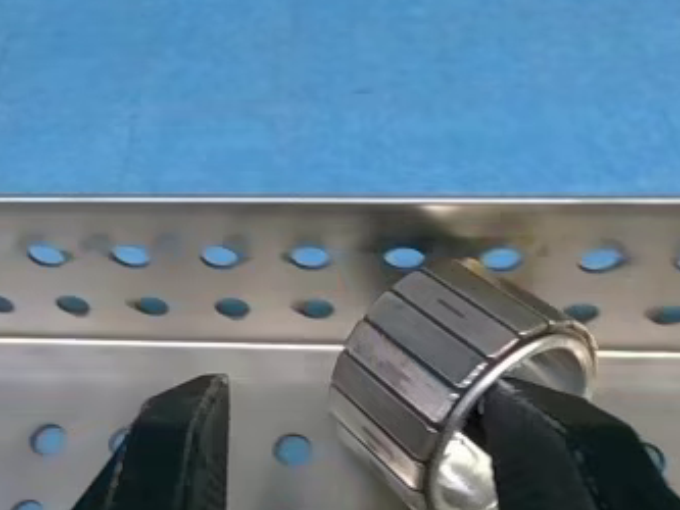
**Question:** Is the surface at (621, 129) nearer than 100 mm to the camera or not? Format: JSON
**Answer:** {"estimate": false}

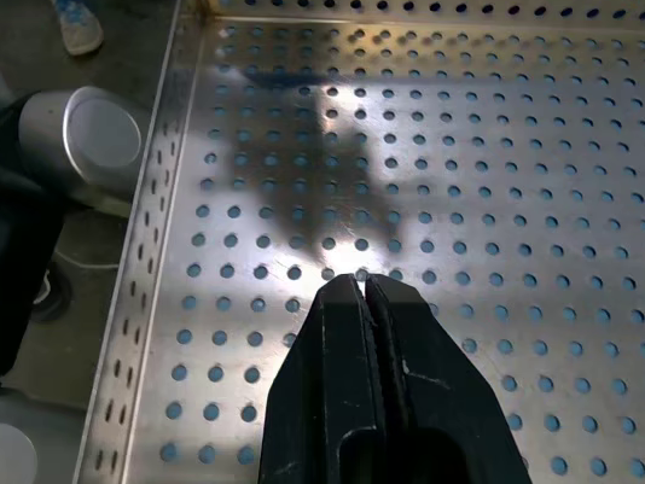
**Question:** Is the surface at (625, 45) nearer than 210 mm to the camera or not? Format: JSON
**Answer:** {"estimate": false}

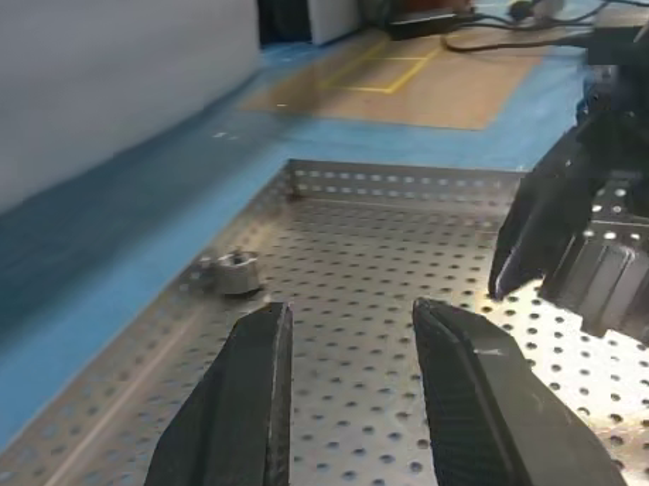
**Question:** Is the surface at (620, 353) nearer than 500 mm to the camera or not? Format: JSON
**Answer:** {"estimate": true}

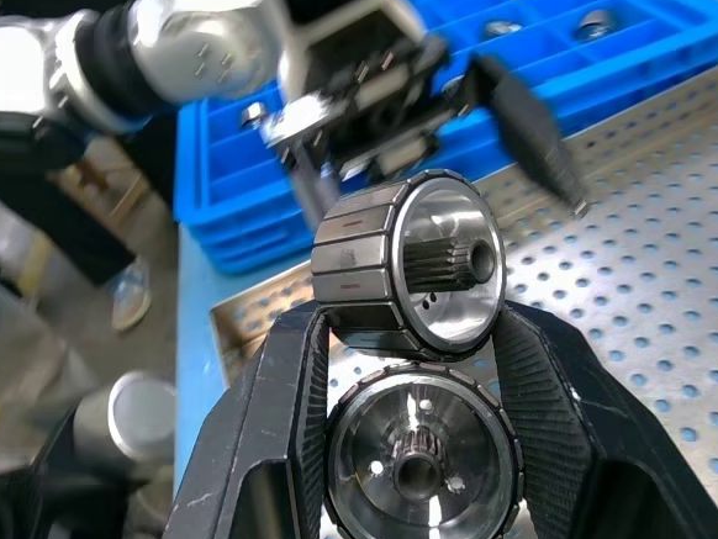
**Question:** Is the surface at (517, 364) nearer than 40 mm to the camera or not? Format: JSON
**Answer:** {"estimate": false}

